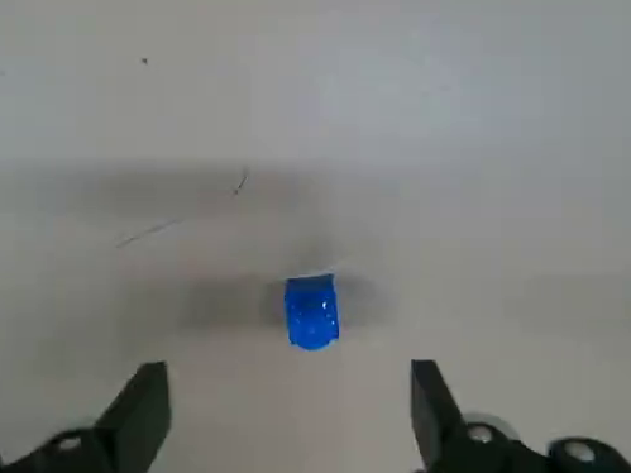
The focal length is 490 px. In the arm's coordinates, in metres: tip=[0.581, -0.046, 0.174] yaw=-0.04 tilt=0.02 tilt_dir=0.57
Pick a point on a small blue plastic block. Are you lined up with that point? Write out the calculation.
Small blue plastic block: at (311, 310)
Where the gripper would land: (304, 256)
Offset right in the picture ≈ 0.005 m
Offset up in the picture ≈ -0.018 m
Picture right, in the arm's axes = (cos(yaw), sin(yaw)) = (cos(-0.04), sin(-0.04)) = (0.999, -0.040)
Picture up, in the arm's axes = (-sin(yaw), cos(yaw)) = (0.040, 0.999)
Move = offset right * picture right + offset up * picture up = 0.005 * (0.999, -0.040) + (-0.018) * (0.040, 0.999) = (0.004, -0.018) m
New position = tip + move = (0.581, -0.046) + (0.004, -0.018) = (0.585, -0.064) m
Distance to move = sqrt(0.004^2 + (-0.018)^2) = 0.018 m
Lined up (within 0.02 m)? 0.018 < 0.02, so yes
